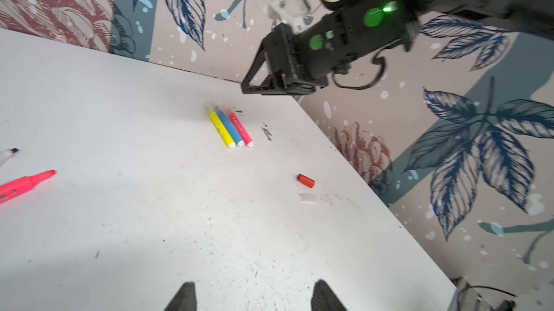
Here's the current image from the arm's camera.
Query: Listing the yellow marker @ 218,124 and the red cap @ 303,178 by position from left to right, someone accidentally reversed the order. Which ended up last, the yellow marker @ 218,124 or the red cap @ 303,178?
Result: The yellow marker
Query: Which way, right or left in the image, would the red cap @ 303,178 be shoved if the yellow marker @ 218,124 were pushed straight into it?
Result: Right
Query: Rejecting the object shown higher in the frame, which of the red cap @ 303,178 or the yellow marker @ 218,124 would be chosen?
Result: The red cap
